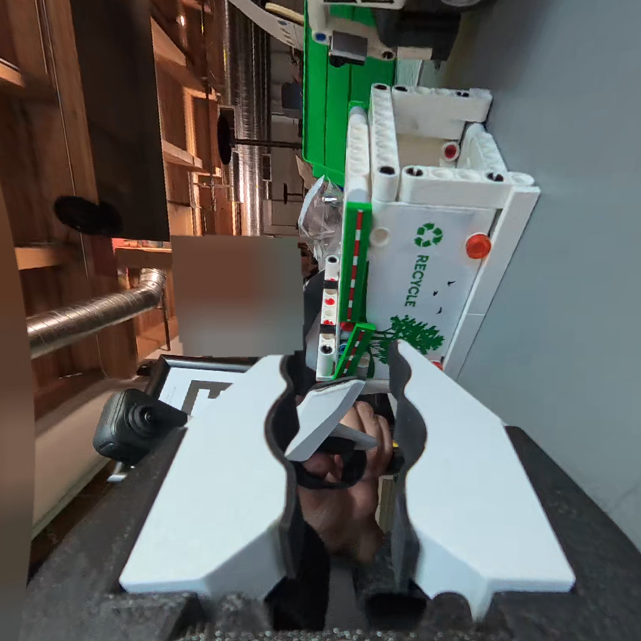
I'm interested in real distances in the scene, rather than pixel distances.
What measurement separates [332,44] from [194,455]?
188 millimetres

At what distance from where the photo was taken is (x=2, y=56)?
3716 millimetres

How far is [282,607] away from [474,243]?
0.233 m

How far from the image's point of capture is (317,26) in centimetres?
19.8

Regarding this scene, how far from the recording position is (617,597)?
0.167 feet

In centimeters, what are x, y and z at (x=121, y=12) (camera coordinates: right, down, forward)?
(-155.9, -238.4, 387.2)

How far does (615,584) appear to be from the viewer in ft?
0.173

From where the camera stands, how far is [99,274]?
4.210 metres

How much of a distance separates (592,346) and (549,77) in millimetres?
82

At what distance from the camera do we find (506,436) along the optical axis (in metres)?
0.084

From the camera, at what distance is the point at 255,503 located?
71 millimetres

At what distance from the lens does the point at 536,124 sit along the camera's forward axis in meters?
0.130

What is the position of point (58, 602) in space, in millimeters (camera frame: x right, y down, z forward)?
(-39, 42, 57)

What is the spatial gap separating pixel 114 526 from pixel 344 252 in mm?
102

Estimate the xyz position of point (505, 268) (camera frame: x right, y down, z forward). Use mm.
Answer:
(64, -16, 139)

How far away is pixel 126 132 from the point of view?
4016 mm
